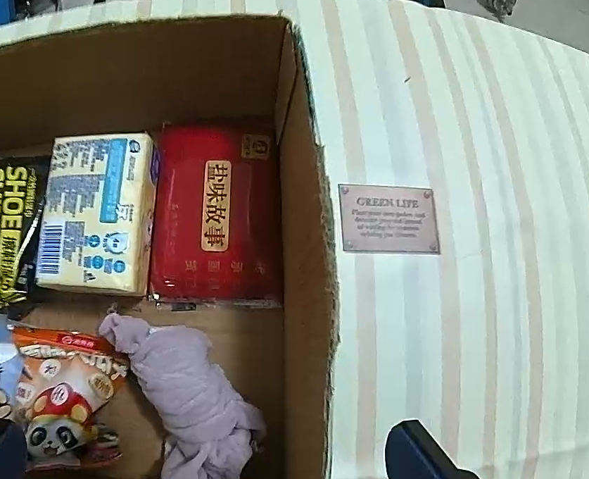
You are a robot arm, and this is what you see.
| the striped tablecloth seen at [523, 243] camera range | 11.9 in. |
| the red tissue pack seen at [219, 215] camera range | 9.9 in. |
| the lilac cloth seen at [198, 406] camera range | 8.0 in. |
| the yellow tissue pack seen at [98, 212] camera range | 8.4 in. |
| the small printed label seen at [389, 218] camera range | 11.5 in. |
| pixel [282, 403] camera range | 9.6 in. |
